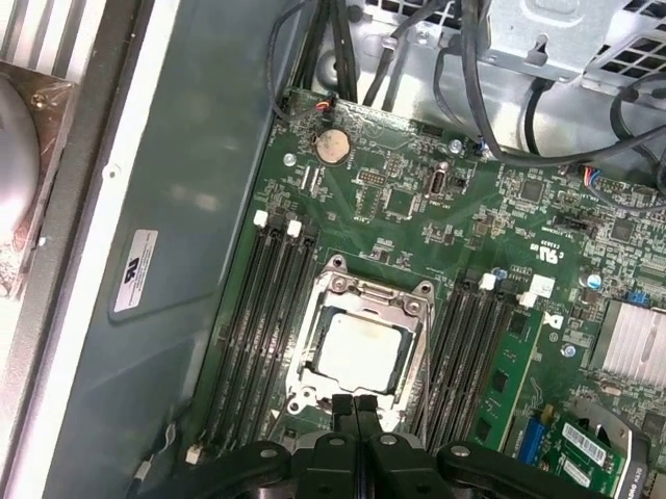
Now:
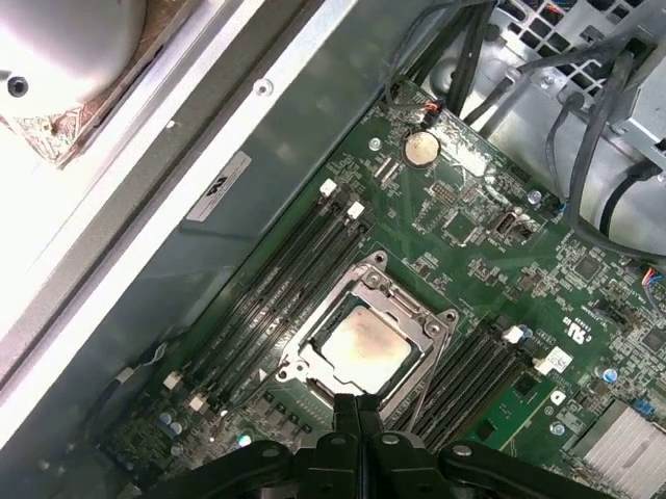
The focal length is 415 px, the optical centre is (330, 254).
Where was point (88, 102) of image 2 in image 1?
[17, 230]
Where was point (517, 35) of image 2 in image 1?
[378, 6]
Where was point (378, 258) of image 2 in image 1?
[336, 262]
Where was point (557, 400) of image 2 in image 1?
[557, 324]
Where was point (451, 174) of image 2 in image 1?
[370, 157]
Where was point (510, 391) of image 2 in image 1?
[507, 335]
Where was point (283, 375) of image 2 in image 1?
[295, 407]
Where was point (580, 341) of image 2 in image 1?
[554, 261]
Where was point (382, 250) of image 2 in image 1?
[337, 253]
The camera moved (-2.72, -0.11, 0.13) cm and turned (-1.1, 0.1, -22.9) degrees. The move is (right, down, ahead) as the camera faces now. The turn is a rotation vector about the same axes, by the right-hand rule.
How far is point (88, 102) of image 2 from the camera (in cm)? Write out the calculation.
Match in image 1: (17, 230)
Lens distortion: small
Without the rotation = (17, 230) rotated by (1.1, -0.1, 22.9) degrees = (50, 101)
Shift in x = 50 − 88 = -38 px
Pixels from centre = 50 − 330 = -280 px
Depth = (focal length × move right − pixels from centre × move ahead) / shift = (415 × (-2.72) − (-280) × 0.13) / (-38) = (-1128.8 − (-36.4)) / (-38) = -1092.4 / (-38) = 28.7 cm
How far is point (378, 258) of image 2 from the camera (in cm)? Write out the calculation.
Match in image 1: (336, 262)
Lens distortion: small
Without the rotation = (336, 262) rotated by (1.1, -0.1, 22.9) degrees = (333, 256)
Shift in x = 333 − 378 = -45 px
Pixels from centre = 333 − 330 = 3 px
Depth = (focal length × move right − pixels from centre × move ahead) / shift = (415 × (-2.72) − 3 × 0.13) / (-45) = (-1128.8 − 0.39) / (-45) = -1129.19 / (-45) = 25.1 cm
